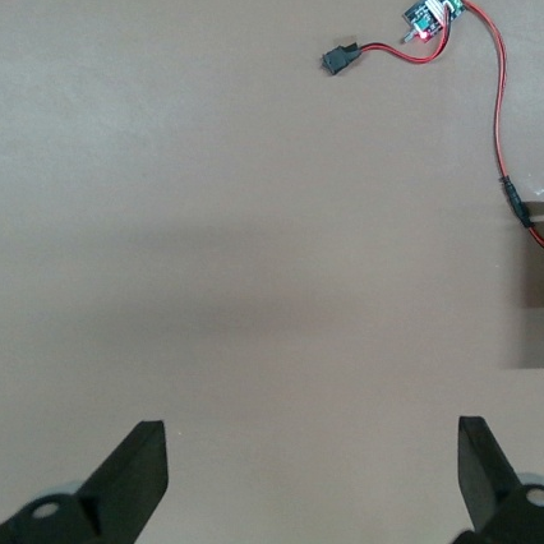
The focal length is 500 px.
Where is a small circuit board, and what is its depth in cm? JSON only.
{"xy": [425, 14], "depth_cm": 48.3}
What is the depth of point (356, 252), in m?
0.542
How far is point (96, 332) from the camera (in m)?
0.577
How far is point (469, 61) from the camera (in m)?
0.496
